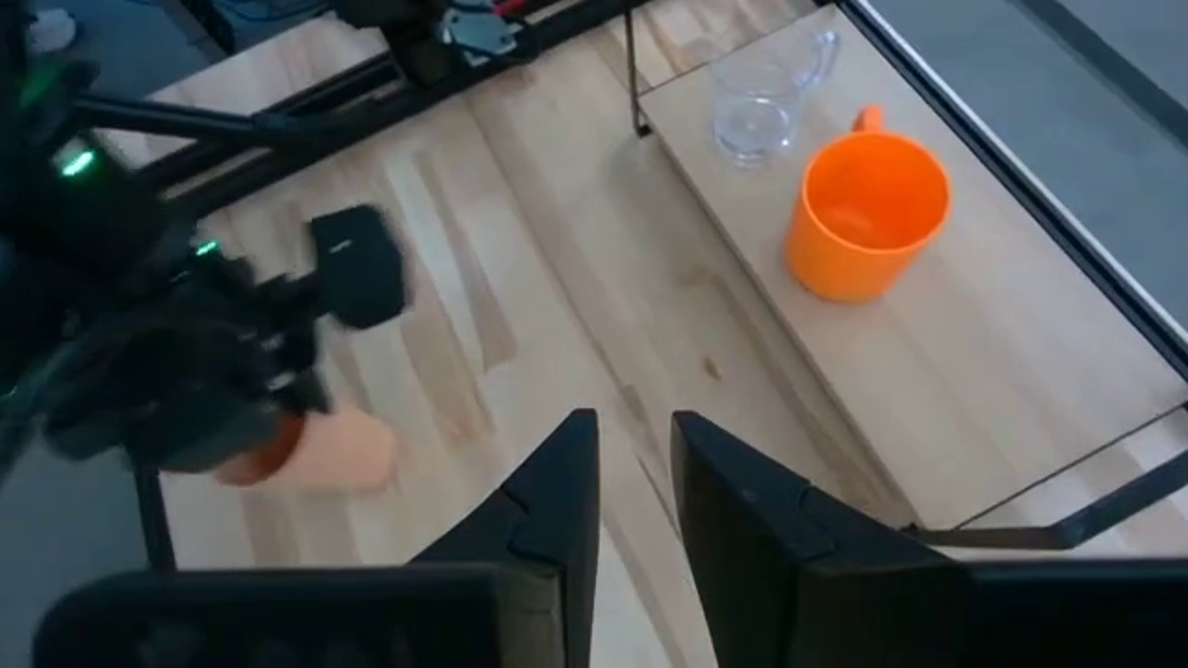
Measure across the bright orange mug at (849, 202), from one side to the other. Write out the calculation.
Physical size ≈ 8.4 cm
Opposite edges: (810, 166), (911, 259)
Size in pixels = sqrt((911 - 810)^2 + (259 - 166)^2) = 137 px
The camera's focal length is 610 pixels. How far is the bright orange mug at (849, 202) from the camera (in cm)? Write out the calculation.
Depth = focal length * physical size / size in pixels = 610 * 8.4 / 137 = 37.4 cm
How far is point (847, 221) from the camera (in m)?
0.434
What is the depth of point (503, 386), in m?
0.492
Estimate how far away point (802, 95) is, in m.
0.495
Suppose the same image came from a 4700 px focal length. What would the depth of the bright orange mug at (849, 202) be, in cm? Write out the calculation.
Depth = focal length * physical size / size in pixels = 4700 * 8.4 / 137 = 288.2 cm
